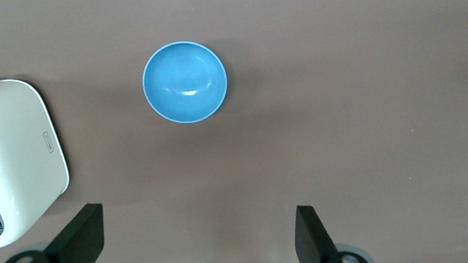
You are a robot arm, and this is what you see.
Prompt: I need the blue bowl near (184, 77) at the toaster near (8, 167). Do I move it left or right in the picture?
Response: left

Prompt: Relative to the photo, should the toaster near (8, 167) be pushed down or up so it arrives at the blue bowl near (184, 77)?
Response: up

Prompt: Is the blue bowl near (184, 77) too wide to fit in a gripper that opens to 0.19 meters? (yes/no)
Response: no

